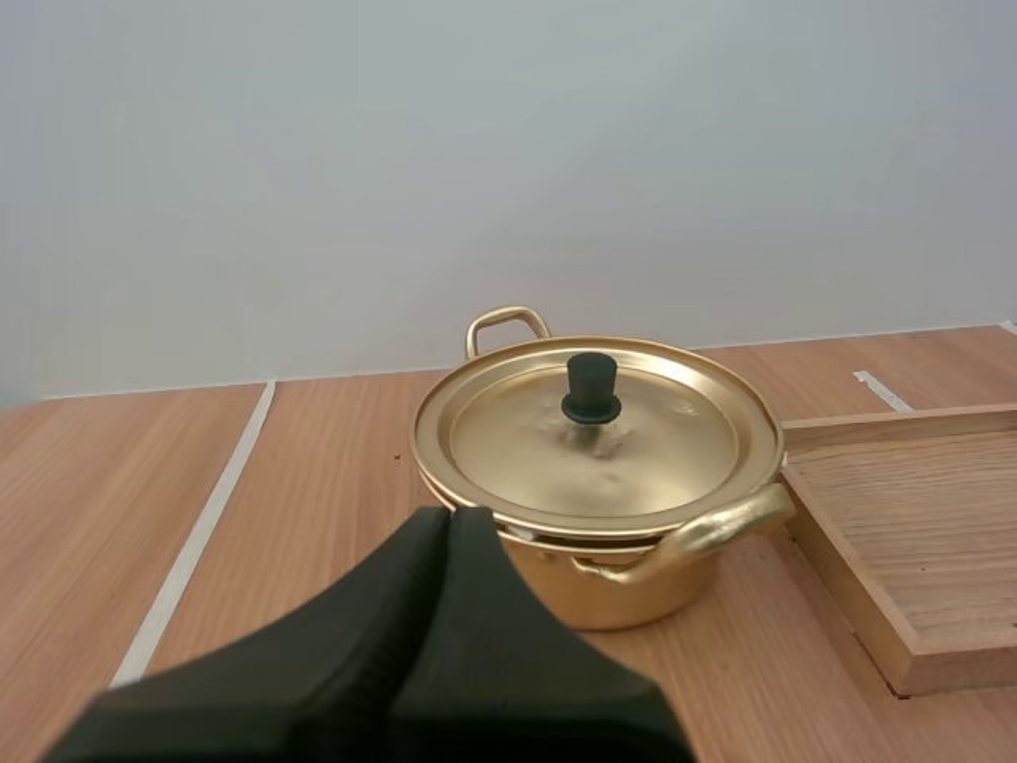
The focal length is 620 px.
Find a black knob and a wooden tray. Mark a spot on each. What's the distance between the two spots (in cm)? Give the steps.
Black knob: pixel (591, 404), depth ≈ 28.1 cm
Wooden tray: pixel (906, 523), depth ≈ 31.0 cm
Difference across the image ≈ 17.5 cm
Depth difference = 31.0 − 28.1 = 2.9 cm
Total distance = √(difference across the image² + depth difference²) = √(17.5² + 2.9²) = 17.7 cm
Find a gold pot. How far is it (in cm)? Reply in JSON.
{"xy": [620, 457], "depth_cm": 26.3}
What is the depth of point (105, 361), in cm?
47.1
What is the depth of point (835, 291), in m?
0.496
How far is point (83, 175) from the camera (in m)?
0.404
